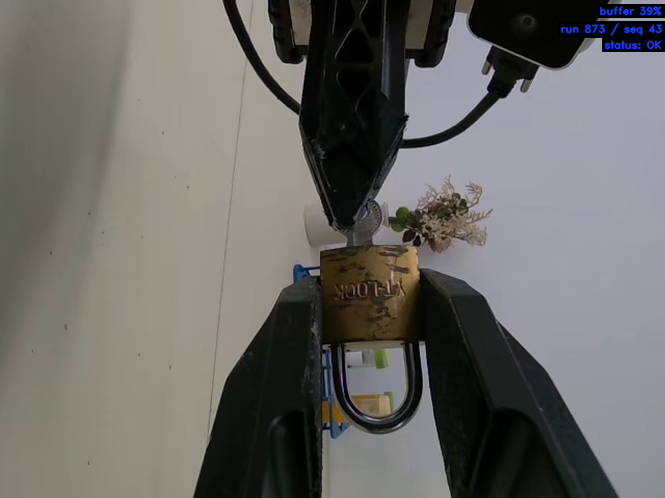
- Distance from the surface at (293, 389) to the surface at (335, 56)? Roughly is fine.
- 8 centimetres
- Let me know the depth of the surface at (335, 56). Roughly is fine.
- 11 centimetres
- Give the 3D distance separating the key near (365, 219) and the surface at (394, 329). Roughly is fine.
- 3 centimetres
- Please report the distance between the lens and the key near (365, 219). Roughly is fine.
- 11 centimetres
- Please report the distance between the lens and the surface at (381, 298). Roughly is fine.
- 9 centimetres
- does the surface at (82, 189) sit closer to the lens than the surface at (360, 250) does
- No
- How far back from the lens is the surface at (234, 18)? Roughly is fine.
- 21 centimetres
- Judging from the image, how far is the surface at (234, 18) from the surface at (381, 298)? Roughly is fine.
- 18 centimetres
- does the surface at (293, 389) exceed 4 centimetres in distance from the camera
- Yes
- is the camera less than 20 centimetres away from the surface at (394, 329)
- Yes
